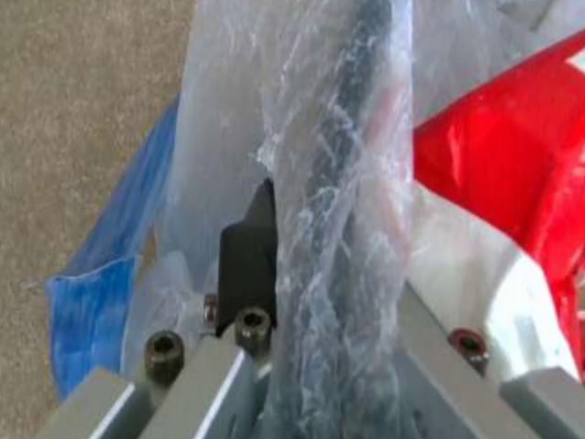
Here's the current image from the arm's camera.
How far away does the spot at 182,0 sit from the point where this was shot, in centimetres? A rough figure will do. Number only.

40

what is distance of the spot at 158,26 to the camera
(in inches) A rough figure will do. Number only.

15

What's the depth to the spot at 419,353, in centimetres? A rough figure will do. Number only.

9

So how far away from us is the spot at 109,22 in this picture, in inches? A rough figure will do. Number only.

15

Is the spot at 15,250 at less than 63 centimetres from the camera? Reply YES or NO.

YES

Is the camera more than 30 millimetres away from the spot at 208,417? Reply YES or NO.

YES

